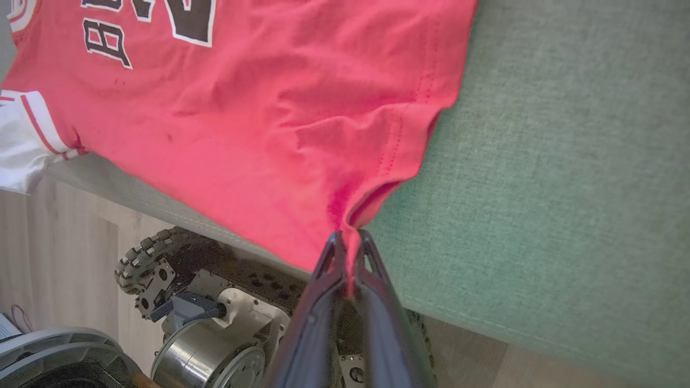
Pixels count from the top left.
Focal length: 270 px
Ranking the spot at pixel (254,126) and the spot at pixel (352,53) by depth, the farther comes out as the spot at pixel (254,126).
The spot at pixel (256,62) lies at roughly seventeen centimetres from the camera.
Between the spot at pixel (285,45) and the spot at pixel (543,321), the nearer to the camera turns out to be the spot at pixel (543,321).
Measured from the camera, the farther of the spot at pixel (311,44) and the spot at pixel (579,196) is the spot at pixel (311,44).
